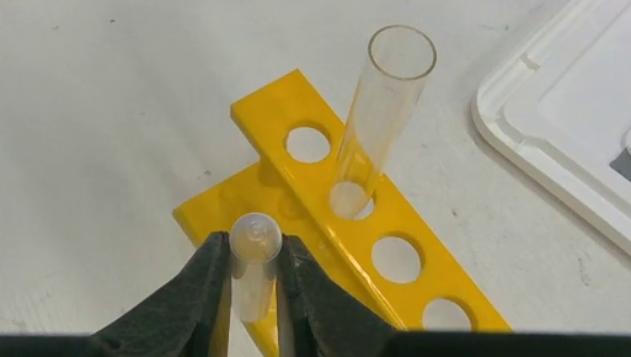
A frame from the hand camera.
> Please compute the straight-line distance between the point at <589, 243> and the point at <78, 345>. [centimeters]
about 35.6 centimeters
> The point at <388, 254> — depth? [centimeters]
about 22.6 centimeters
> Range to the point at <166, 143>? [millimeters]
about 329 millimeters
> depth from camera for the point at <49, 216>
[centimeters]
about 29.9 centimeters
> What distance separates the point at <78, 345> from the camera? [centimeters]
about 3.3 centimeters
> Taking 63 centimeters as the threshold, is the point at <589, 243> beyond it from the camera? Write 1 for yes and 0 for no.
0
